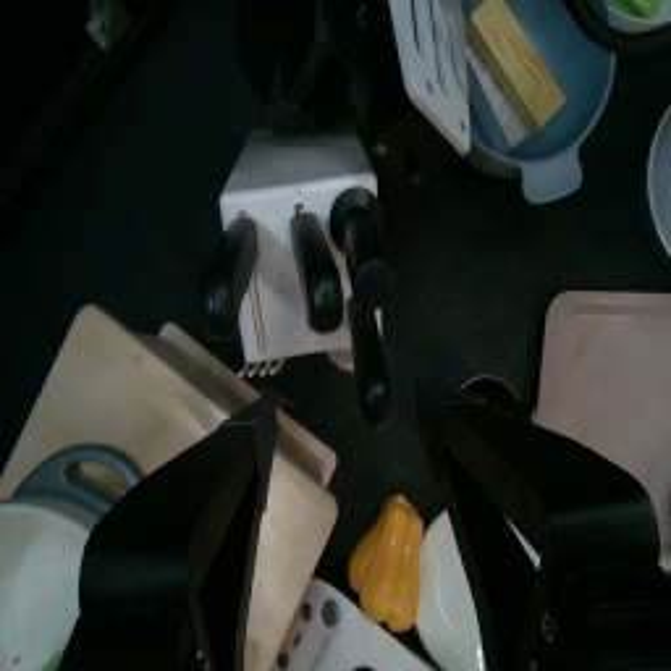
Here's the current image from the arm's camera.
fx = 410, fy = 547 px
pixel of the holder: x=297, y=190
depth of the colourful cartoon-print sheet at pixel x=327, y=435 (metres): not visible
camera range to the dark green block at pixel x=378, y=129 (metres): no dark green block in view
